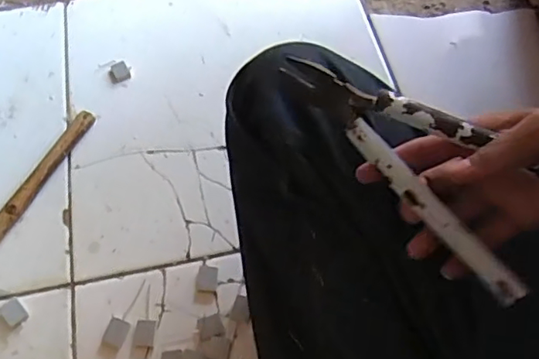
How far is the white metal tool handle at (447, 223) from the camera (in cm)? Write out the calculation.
Edges: (351, 126), (519, 300)
True size ≈ 15.8 cm
Size in pixels = √((519 - 351)² + (300 - 126)²) = 242 px
Focal length ≈ 560 px
Distance = focal length · true size / size in pixels = 560 · 15.8 / 242 = 36.6 cm
